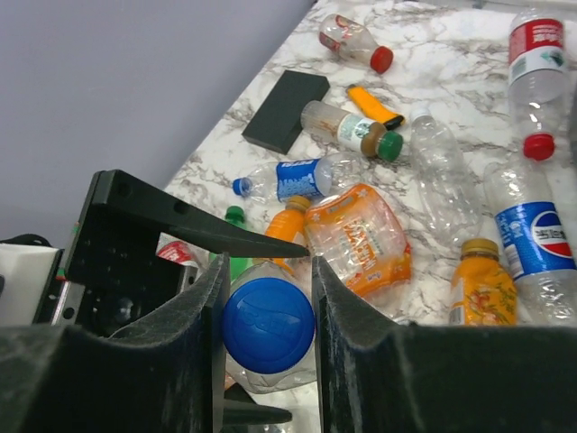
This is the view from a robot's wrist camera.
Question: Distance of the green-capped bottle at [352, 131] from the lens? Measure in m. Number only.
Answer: 0.526

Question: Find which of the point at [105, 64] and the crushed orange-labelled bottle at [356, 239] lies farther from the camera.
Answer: point at [105, 64]

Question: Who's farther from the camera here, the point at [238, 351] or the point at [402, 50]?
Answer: point at [402, 50]

